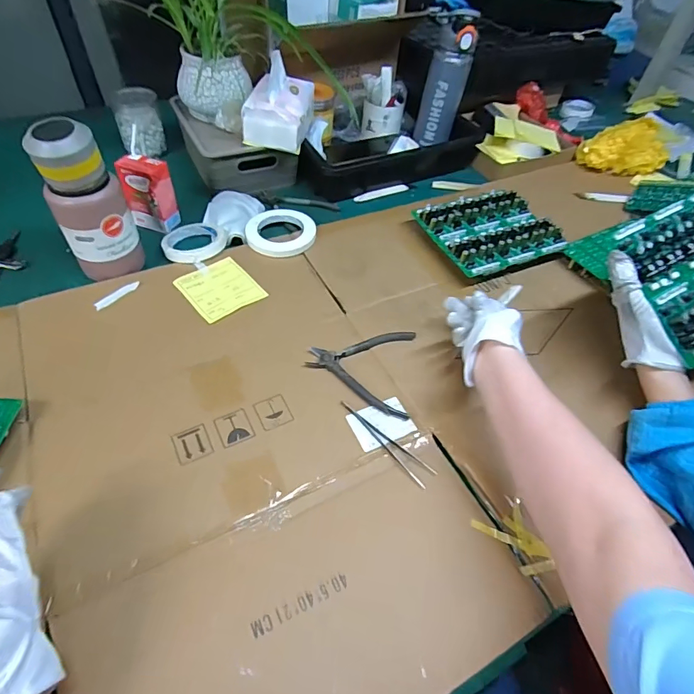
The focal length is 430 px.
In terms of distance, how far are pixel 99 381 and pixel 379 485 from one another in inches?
13.82

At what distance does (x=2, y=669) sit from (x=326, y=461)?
0.953 feet

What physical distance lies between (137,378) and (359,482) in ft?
0.96

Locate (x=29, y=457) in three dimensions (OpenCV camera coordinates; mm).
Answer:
(-332, 116, 451)

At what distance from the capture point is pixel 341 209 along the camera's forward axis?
0.79 meters

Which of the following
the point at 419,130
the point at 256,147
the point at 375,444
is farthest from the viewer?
the point at 419,130

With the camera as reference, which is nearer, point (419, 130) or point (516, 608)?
point (516, 608)

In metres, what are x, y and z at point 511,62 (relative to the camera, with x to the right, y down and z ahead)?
(0.378, -0.654, 0.990)

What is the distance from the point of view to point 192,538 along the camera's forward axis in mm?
411

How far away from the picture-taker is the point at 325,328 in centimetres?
60.0

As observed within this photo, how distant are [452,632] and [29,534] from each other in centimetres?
39.3

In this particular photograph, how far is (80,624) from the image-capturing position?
1.171 feet

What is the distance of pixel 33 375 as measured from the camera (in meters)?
0.52

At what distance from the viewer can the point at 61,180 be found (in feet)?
1.74

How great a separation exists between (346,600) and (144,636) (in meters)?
0.17

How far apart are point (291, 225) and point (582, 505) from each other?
598 millimetres

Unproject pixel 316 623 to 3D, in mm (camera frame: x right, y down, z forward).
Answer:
(-27, 240, 374)

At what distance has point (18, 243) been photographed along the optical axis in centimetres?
67.0

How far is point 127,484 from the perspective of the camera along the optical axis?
43.7cm

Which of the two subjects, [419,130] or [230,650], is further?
[419,130]

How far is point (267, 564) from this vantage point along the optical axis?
0.40m

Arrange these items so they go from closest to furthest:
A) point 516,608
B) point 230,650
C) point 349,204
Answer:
point 230,650 < point 516,608 < point 349,204
